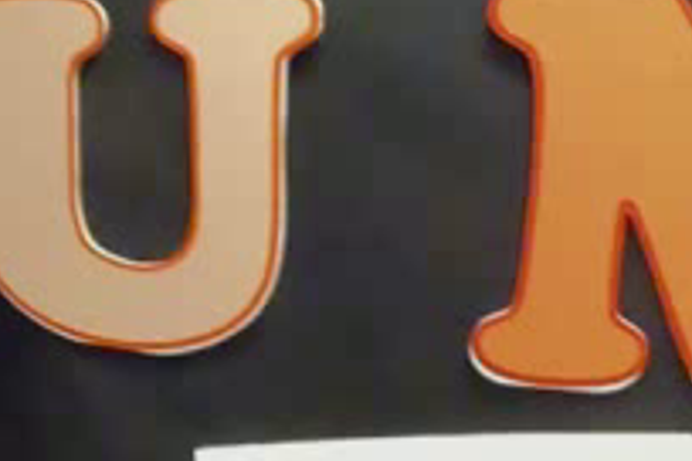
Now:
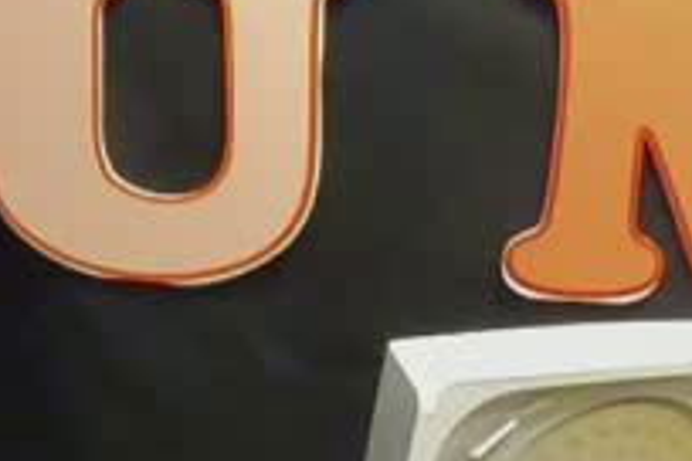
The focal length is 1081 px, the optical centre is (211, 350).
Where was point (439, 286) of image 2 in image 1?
[409, 365]
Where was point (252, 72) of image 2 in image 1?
[217, 138]
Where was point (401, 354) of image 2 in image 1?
out of view
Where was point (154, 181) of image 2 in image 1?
[126, 247]
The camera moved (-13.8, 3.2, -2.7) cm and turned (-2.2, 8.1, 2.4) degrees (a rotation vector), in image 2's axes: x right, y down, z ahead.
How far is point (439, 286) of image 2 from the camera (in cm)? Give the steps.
Match in image 1: (409, 365)
Lens distortion: too large to triangulate
Depth ≈ 79.1 cm
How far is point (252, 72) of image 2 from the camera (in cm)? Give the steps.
Match in image 1: (217, 138)
Lens distortion: too large to triangulate
Depth ≈ 78.6 cm
